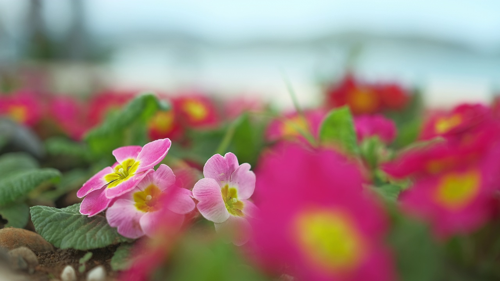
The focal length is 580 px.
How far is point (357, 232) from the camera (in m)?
0.15
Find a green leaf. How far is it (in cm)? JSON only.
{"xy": [74, 228], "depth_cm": 20.2}
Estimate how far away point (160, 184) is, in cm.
19.7
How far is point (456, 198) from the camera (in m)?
0.17
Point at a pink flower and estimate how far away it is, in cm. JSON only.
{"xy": [121, 174], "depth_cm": 21.0}
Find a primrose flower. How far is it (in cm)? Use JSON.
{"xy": [318, 218], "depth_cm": 15.4}
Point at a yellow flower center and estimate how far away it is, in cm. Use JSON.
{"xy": [329, 240], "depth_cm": 15.2}
